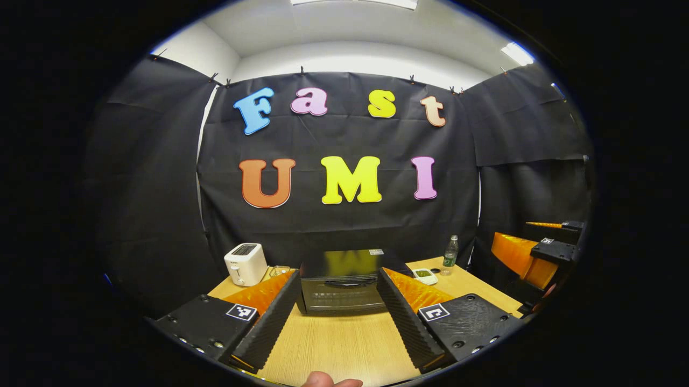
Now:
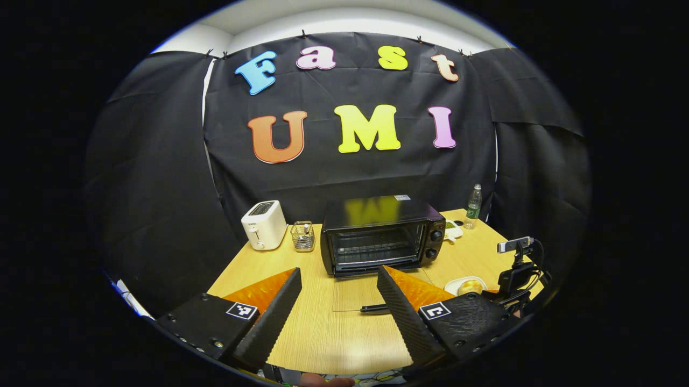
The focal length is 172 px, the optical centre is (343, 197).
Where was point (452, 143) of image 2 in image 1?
[433, 193]
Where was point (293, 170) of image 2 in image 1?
[278, 216]
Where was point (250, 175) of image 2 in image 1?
[237, 215]
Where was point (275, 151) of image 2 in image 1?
[262, 196]
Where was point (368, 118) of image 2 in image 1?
[352, 170]
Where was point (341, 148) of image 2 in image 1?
[324, 199]
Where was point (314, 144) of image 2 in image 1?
[299, 194]
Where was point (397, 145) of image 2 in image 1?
[378, 198]
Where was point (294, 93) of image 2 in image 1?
[285, 139]
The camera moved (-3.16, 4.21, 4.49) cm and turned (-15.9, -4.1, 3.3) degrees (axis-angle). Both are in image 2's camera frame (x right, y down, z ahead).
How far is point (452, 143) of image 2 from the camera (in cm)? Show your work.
In image 1: (433, 193)
Lens distortion: too large to triangulate
Estimated depth ≈ 80.5 cm
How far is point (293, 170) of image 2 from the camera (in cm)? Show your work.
In image 1: (278, 216)
Lens distortion: small
Without the rotation = (278, 216) rotated by (15.9, 4.1, -3.3) degrees = (291, 171)
Disparity in x = 291 - 293 = -2 px, too small to triangulate
Estimated depth ≈ 83.1 cm
